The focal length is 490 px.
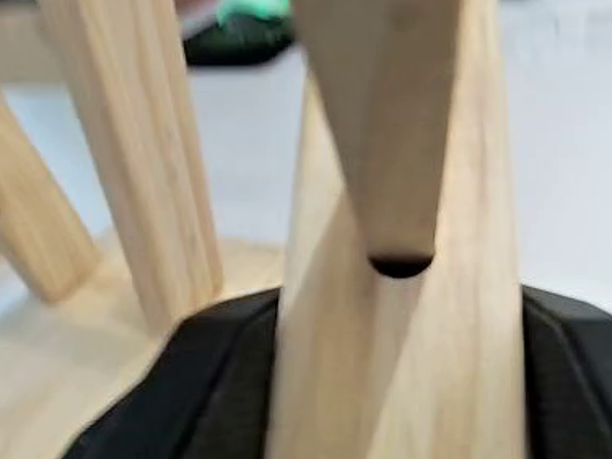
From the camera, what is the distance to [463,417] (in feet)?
0.237

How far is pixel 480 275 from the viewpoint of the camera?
8.2 centimetres

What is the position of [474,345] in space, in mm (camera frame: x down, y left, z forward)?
(19, -28, 77)

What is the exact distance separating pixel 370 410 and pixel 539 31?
0.477 meters

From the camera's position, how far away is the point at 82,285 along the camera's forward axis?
286mm

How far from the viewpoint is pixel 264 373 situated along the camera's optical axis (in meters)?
0.081

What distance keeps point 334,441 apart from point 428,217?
3.8 cm

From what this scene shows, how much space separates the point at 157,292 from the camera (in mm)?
216

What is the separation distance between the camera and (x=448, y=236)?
0.086 m

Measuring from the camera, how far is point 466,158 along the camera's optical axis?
0.095 metres

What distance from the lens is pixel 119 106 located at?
0.172 metres

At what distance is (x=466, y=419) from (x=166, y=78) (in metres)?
0.154

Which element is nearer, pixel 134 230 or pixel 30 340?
pixel 134 230

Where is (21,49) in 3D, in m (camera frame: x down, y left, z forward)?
(-0.065, 0.103, 0.211)

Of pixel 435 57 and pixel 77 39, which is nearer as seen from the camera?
pixel 435 57

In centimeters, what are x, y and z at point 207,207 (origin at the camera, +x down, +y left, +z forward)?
(-0.9, 4.1, 22.1)

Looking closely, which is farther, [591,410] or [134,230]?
[134,230]

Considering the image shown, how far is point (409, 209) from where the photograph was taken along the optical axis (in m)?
0.070

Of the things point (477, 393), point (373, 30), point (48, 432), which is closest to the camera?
point (373, 30)

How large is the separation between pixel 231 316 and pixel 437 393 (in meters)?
0.035

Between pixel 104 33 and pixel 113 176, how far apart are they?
0.047 m

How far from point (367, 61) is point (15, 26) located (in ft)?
0.643

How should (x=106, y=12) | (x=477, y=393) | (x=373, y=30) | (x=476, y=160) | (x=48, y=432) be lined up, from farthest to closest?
1. (x=48, y=432)
2. (x=106, y=12)
3. (x=476, y=160)
4. (x=477, y=393)
5. (x=373, y=30)
